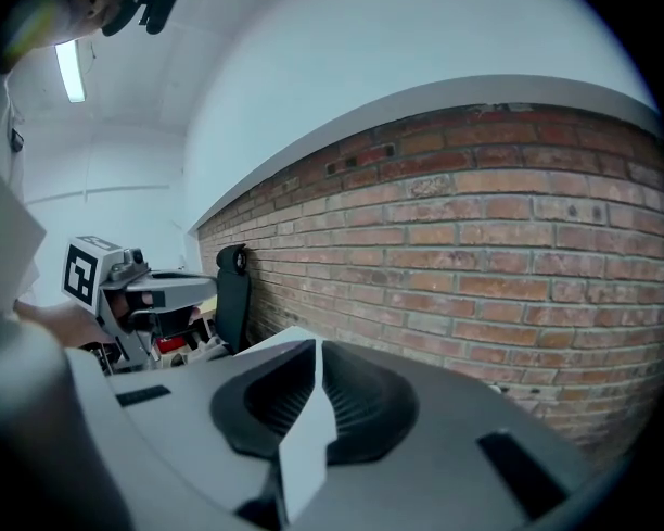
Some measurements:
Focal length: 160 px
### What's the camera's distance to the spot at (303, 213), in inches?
about 23.7in

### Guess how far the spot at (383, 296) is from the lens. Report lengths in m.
about 0.470m

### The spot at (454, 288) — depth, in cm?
about 35.3cm

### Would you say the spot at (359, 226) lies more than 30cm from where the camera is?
yes

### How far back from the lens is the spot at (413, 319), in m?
about 0.425m

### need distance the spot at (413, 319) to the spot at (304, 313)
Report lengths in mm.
about 449mm

